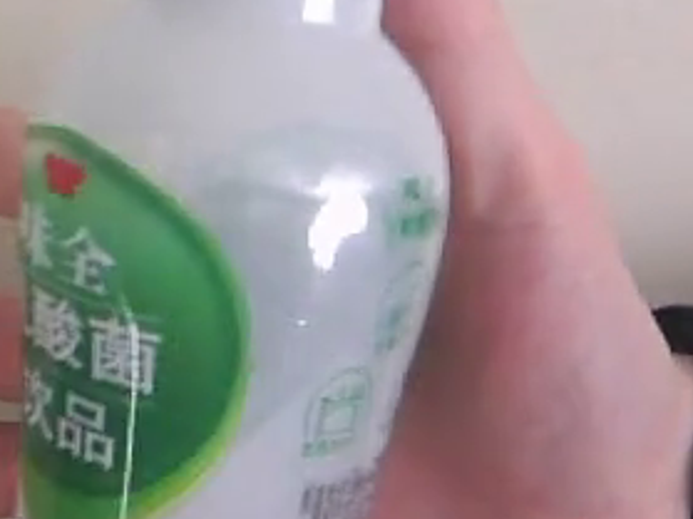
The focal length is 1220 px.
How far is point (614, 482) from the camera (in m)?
0.210
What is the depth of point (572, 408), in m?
0.202
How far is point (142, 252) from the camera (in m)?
0.151
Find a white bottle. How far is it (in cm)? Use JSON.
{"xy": [237, 185], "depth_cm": 14.8}
